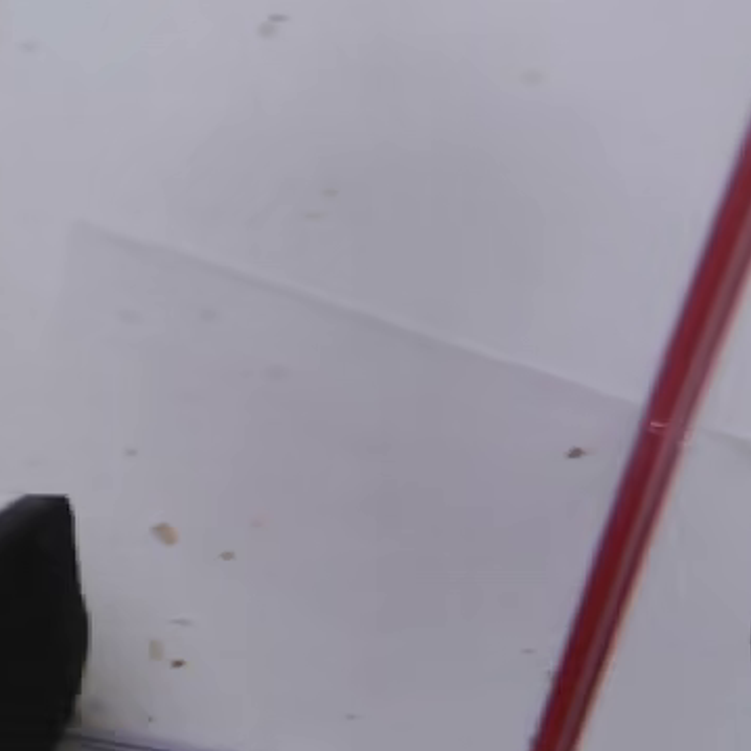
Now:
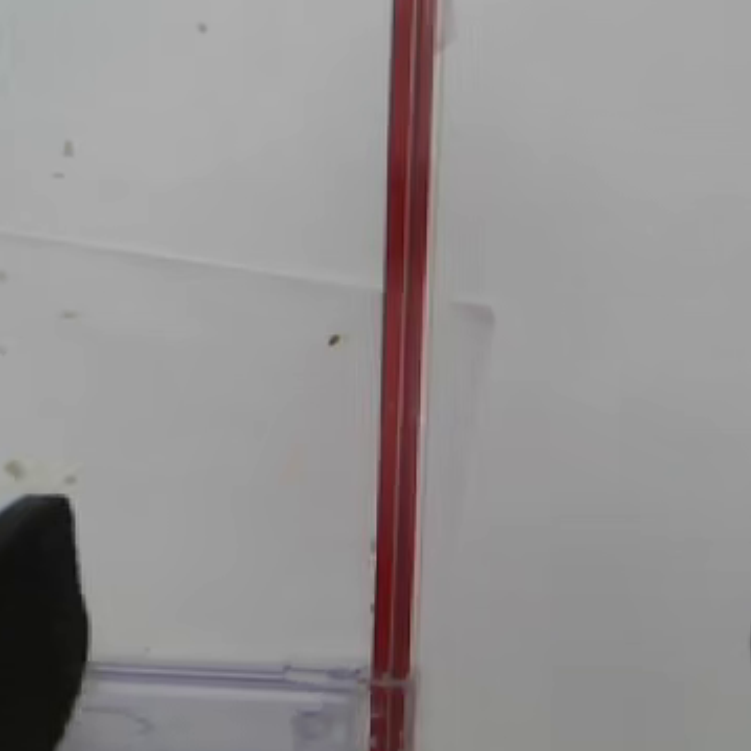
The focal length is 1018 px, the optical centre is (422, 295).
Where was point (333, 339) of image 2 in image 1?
[574, 452]
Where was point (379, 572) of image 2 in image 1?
[562, 703]
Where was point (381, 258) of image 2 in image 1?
[657, 372]
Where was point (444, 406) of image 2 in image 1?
[682, 543]
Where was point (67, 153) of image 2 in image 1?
[324, 192]
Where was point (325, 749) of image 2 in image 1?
out of view
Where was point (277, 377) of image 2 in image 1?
[502, 481]
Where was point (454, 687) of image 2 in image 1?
out of view
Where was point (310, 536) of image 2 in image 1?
[495, 654]
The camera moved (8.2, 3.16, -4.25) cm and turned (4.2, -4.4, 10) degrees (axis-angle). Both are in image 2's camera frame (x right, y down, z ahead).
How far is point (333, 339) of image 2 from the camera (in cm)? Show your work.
Match in image 1: (574, 452)
Lens distortion: small
With the camera's turn undone = (574, 452) rotated by (-4.2, 4.4, -10) degrees = (690, 495)
Parallax in x = 690 - 333 = 357 px
Pixels from centre = 690 - 422 = 268 px
Depth = (focal length * move right - pixels from centre * move ahead) / parallax = (1018 * 8.2 - 268 * (-4.25)) / 357 = (8347.6 - (-1139)) / 357 = 9486.6 / 357 = 26.6 cm
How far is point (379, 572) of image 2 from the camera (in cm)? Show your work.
Match in image 1: (562, 703)
Lens distortion: small
With the camera's turn undone = (562, 703) rotated by (-4.2, 4.4, -10) degrees = (728, 760)
Parallax in x = 728 - 379 = 349 px
Pixels from centre = 728 - 422 = 306 px
Depth = (focal length * move right - pixels from centre * move ahead) / parallax = (1018 * 8.2 - 306 * (-4.25)) / 349 = (8347.6 - (-1300.5)) / 349 = 9648.1 / 349 = 27.6 cm
